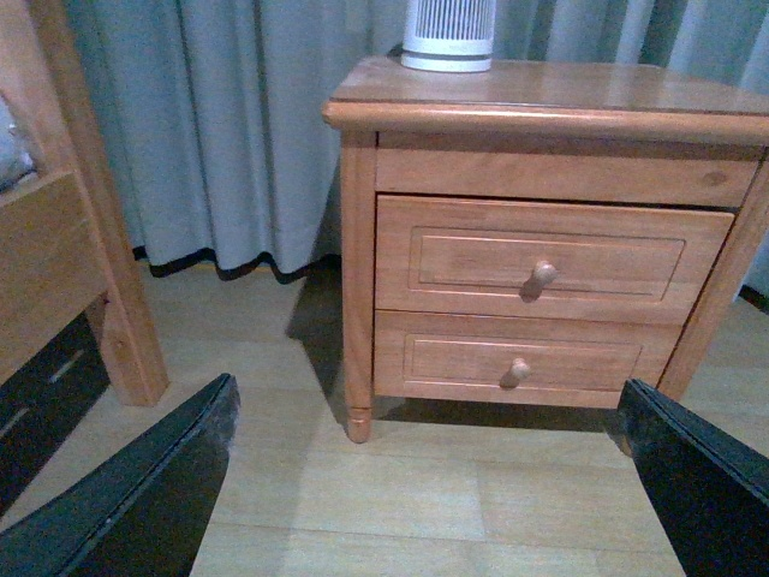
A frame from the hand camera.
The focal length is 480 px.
distance, fingertips to the drawer @ (452, 255):
43 centimeters
